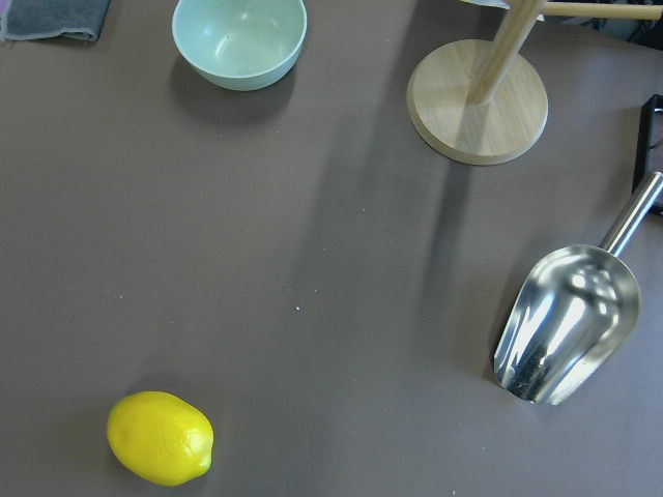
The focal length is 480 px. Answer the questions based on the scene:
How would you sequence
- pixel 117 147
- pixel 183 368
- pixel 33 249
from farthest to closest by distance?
pixel 117 147 > pixel 33 249 > pixel 183 368

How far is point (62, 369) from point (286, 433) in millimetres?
210

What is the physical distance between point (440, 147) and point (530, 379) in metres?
0.239

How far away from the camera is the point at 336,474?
16.07 inches

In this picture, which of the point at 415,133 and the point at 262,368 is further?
the point at 415,133

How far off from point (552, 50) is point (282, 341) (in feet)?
1.442

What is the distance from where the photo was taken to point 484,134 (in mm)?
492

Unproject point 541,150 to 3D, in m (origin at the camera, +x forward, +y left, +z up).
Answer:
(0.503, -0.219, 0.101)

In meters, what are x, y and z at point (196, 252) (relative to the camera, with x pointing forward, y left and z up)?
(0.465, 0.132, -0.005)

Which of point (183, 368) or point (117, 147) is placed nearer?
point (183, 368)

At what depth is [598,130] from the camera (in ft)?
1.675

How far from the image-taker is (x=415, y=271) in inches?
18.20

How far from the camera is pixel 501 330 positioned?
0.447 meters

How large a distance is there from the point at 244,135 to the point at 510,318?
0.318 metres

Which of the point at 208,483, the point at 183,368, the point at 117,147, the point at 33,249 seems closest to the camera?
the point at 208,483

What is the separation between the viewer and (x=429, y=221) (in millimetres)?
478

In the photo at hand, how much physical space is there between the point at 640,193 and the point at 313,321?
1.084ft

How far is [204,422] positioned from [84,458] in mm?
118

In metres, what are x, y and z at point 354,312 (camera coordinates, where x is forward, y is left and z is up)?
(0.450, -0.021, -0.061)

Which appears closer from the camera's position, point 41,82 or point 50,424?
point 50,424

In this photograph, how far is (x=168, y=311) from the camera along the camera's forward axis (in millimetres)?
448

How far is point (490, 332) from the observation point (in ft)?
1.465

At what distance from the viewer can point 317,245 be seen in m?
0.468
